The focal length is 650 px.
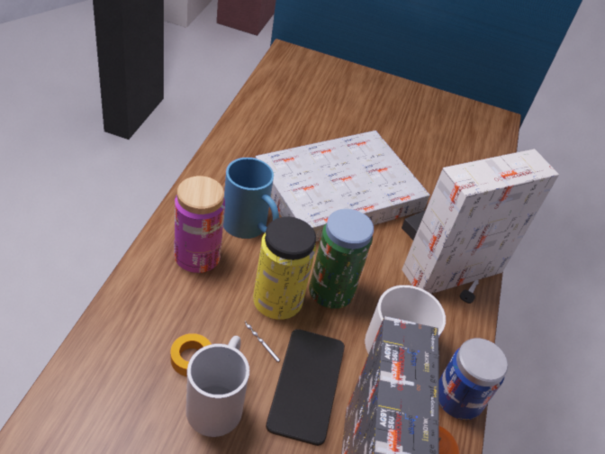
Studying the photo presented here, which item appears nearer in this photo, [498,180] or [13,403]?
[498,180]

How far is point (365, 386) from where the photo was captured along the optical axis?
716mm

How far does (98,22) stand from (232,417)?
5.690 feet

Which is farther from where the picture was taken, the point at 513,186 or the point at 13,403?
the point at 13,403

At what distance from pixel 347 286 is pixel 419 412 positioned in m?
0.305

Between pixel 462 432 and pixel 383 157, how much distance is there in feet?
1.624

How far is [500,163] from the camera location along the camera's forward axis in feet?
2.908

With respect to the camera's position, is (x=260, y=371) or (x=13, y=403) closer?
(x=260, y=371)

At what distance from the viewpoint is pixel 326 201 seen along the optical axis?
1.040m

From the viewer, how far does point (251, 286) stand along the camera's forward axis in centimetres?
94.9

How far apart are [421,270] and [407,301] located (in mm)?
72

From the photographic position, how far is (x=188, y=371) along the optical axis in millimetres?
735

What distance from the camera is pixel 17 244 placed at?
2055 millimetres

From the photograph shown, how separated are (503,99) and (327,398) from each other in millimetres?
814

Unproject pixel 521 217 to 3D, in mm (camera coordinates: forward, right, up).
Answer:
(935, 317, 14)

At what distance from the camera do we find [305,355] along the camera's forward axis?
874mm

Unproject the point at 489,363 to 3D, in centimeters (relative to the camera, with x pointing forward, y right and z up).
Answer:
(79.6, 23.0, -16.7)

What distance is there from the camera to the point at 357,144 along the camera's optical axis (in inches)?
45.35

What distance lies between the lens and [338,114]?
1269 millimetres

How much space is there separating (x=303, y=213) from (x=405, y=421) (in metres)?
0.464

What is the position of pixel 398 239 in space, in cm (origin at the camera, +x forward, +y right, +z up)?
(106.1, 15.7, -2.0)
